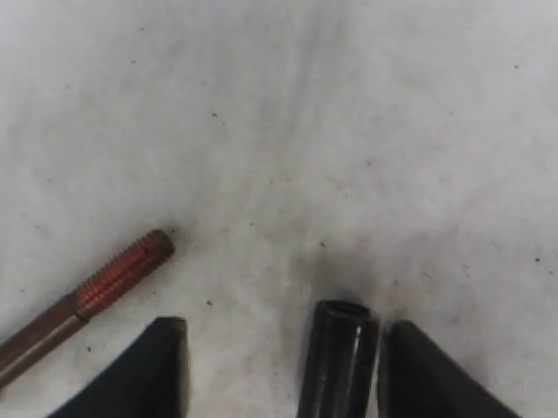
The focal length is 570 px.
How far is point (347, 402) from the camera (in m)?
0.15
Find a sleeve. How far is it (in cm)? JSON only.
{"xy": [339, 374], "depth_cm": 15.0}
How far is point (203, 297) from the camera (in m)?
0.16
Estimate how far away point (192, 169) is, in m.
0.16
